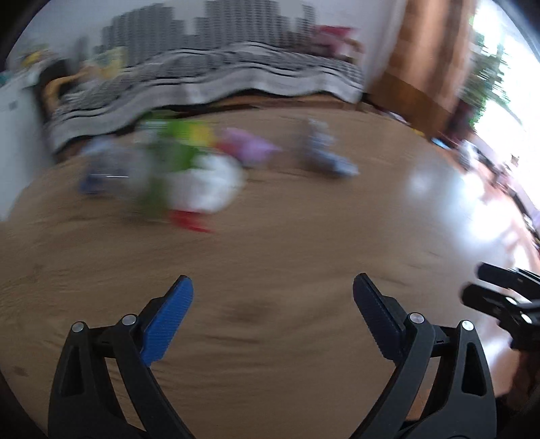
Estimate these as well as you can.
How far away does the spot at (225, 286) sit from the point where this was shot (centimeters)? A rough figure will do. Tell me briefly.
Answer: About 18 cm from the camera.
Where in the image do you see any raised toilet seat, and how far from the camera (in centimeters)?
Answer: No raised toilet seat in view, so I can't say.
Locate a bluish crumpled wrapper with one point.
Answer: (324, 152)
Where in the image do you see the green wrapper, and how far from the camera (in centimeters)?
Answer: (176, 149), 18 cm
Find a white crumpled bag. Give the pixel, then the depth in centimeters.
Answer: (206, 186), 22 cm
